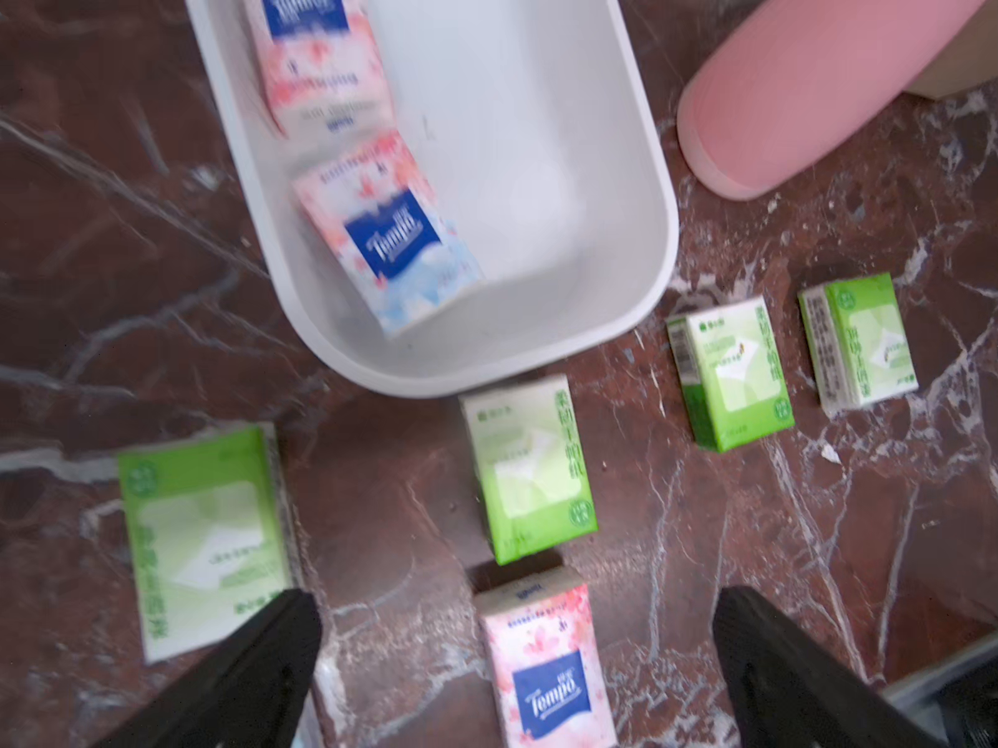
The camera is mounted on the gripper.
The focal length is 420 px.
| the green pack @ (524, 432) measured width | 2.0 inches |
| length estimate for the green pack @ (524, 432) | 2.9 inches |
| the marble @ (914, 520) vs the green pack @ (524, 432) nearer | the green pack |
